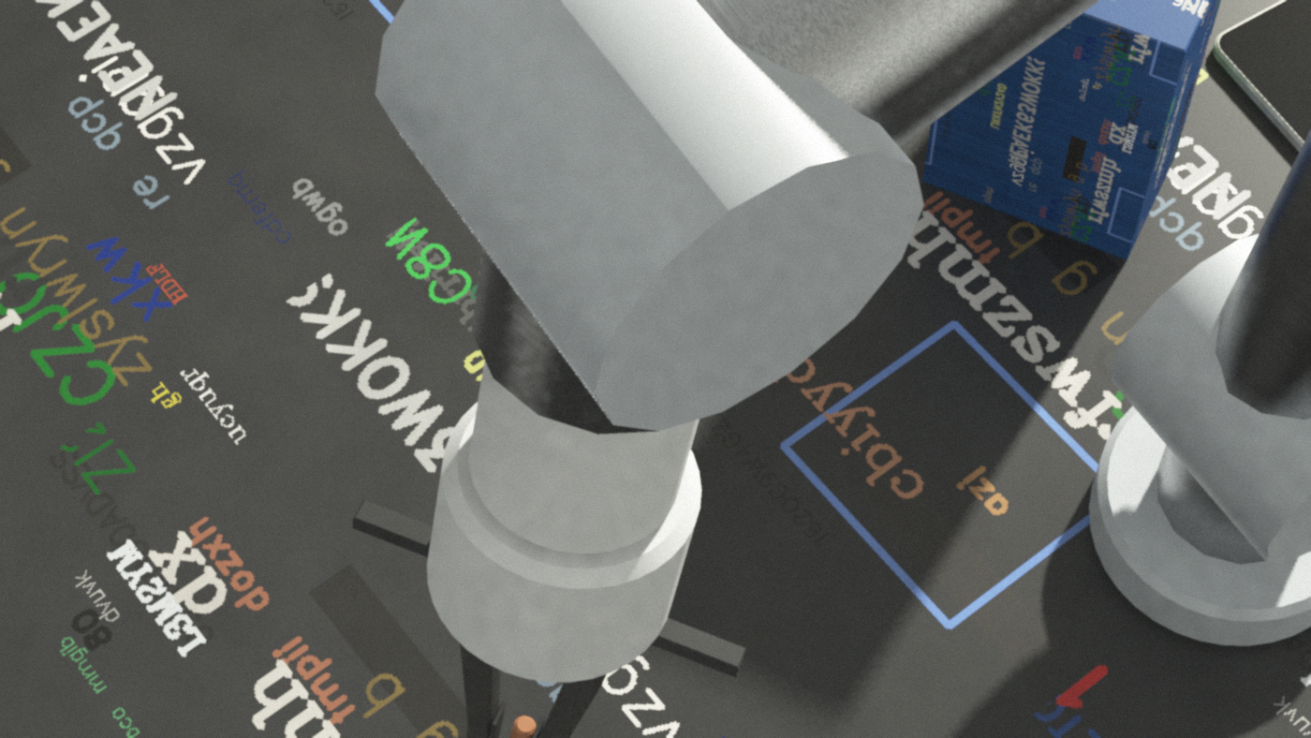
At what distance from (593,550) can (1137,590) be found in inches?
18.96

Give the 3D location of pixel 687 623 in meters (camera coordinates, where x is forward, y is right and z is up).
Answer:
(1.139, 0.015, -0.116)

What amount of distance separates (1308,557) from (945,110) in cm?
56.1

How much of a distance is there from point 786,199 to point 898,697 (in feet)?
1.928

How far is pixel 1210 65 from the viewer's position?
50.70 inches

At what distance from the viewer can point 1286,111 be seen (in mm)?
1263

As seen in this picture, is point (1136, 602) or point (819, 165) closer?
point (819, 165)

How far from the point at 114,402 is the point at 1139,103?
501 millimetres

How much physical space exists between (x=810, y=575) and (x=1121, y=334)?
0.654ft

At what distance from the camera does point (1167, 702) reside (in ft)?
3.664

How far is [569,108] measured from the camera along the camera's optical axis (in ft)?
1.897

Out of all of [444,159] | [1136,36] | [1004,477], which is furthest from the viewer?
[1004,477]

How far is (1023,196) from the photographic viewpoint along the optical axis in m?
1.225

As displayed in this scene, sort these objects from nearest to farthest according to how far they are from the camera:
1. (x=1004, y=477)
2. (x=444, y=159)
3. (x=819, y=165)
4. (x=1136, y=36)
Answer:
(x=819, y=165) < (x=444, y=159) < (x=1136, y=36) < (x=1004, y=477)

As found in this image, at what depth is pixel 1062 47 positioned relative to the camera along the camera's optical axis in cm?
111.7

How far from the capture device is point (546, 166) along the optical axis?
580 millimetres

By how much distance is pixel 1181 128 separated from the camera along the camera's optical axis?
4.017 ft

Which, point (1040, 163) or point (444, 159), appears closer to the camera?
point (444, 159)

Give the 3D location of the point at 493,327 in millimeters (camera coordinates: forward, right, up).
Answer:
(649, -42, 11)

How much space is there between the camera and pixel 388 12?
1.312 m

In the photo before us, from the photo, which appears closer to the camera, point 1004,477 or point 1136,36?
point 1136,36

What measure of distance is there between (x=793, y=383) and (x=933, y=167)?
0.135 metres

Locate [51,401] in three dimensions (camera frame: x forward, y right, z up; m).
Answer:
(1.201, -0.290, -0.015)
